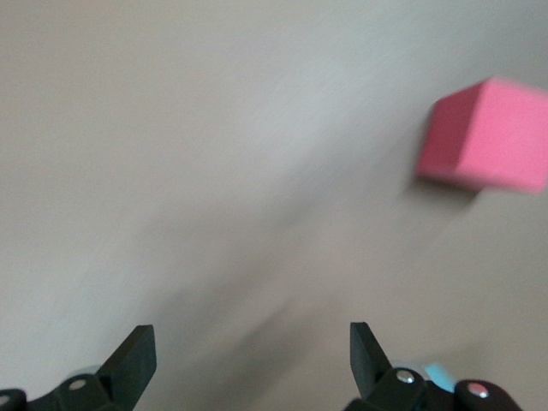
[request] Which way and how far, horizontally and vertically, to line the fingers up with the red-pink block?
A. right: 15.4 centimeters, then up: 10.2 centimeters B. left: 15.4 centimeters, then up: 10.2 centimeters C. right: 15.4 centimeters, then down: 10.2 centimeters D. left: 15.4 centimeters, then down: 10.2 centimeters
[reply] A
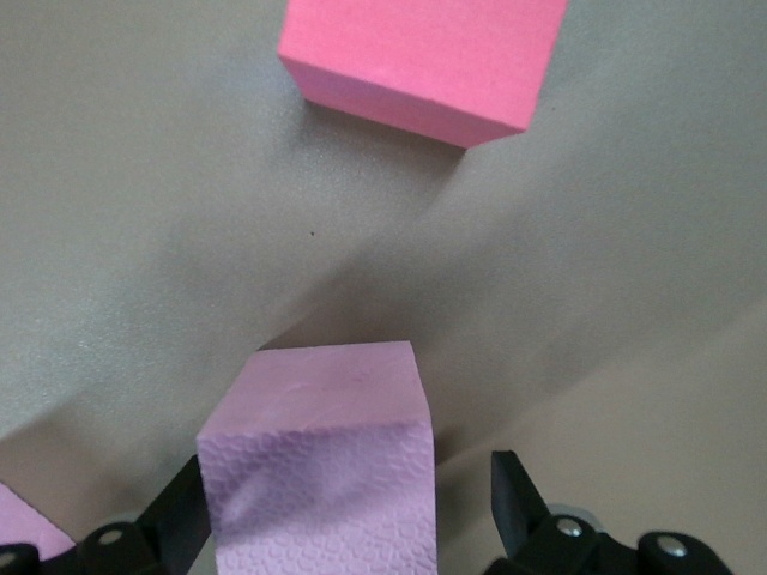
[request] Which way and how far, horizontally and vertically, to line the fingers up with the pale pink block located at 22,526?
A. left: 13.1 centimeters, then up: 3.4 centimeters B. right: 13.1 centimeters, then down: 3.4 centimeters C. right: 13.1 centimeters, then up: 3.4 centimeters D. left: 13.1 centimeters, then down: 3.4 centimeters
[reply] D
